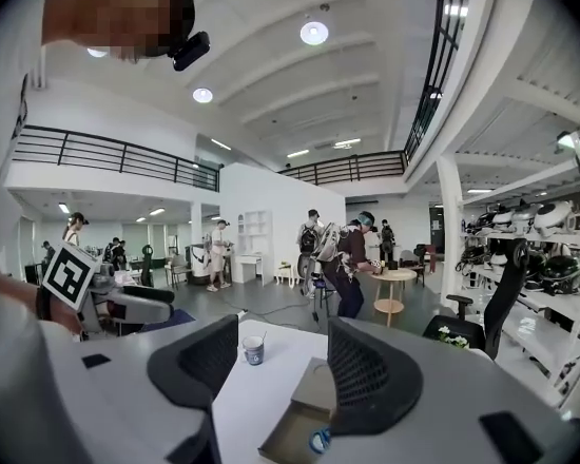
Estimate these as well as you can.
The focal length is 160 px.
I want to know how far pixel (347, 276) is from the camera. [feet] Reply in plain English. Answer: I'd say 4.9 ft.
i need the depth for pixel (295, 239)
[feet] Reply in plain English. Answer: Close to 12.5 ft.
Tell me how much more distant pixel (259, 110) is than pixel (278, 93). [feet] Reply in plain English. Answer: 2.3 ft more distance.
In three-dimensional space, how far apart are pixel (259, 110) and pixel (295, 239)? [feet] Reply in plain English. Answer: About 17.2 ft apart.
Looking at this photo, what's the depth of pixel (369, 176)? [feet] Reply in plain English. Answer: 14.9 ft, roughly.
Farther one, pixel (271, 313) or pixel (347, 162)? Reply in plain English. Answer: Pixel (347, 162) is the more distant one.
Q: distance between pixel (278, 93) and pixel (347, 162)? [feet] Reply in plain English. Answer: It comes to 11.1 ft.
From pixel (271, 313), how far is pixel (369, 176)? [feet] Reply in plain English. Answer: My estimate is 15.1 ft.
